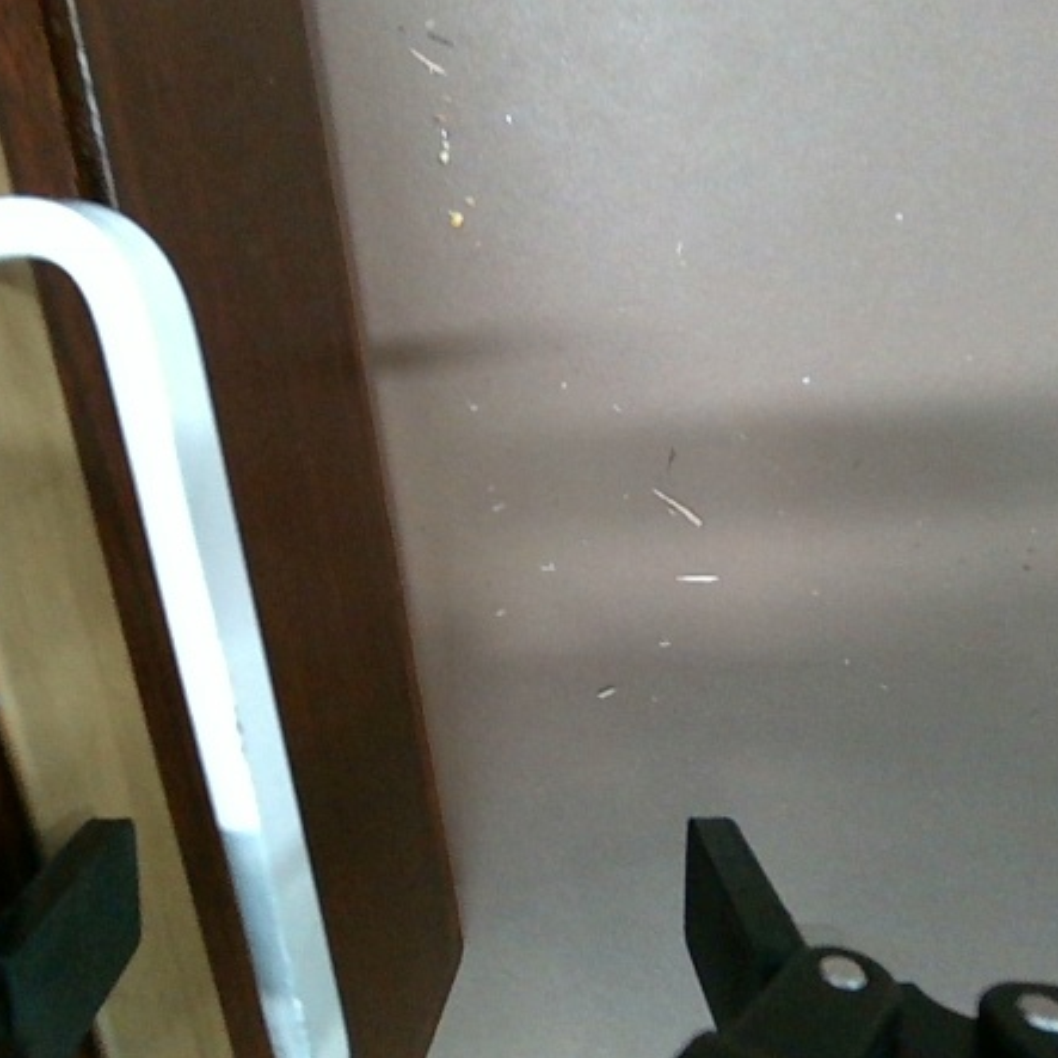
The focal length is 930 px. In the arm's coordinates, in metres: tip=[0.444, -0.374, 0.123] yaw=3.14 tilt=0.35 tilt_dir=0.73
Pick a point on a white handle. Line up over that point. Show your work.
White handle: at (125, 280)
Spot straight below the gripper: (547, 577)
Offset right in the image ≈ -0.030 m
Offset up in the image ≈ 0.101 m
Image right, in the arm's axes = (cos(yaw), sin(yaw)) = (cos(3.14), sin(3.14)) = (-1.000, 0.002)
Image up, in the arm's axes = (-sin(yaw), cos(yaw)) = (-0.002, -1.000)
Move = offset right * image right + offset up * image up = -0.030 * (-1.000, 0.002) + 0.101 * (-0.002, -1.000) = (0.030, -0.101) m
Goal = tip + move = (0.444, -0.374) + (0.030, -0.101) = (0.474, -0.475) m
Distance to move = sqrt(0.030^2 + (-0.101)^2) = 0.105 m
Lined up before the move (within 0.02 m)? 0.105 >= 0.02, so no
